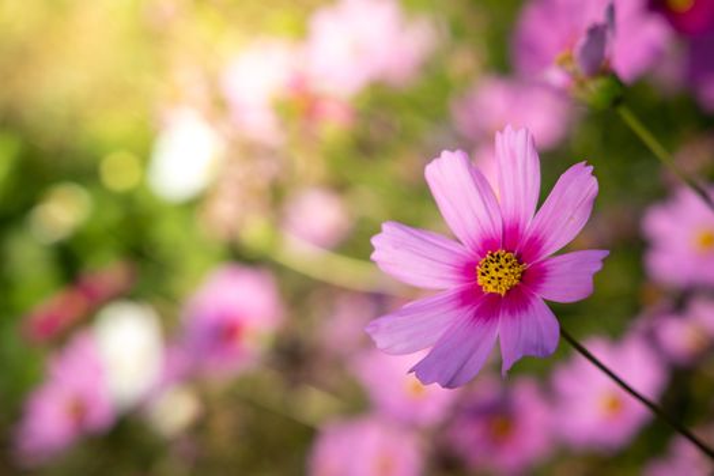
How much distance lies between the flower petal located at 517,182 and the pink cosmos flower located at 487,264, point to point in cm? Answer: around 2.8 cm
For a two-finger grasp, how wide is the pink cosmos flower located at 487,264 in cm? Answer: around 7.1 cm
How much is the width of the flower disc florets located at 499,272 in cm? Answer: around 1.3 cm
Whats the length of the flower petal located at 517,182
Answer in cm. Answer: around 3.2 cm
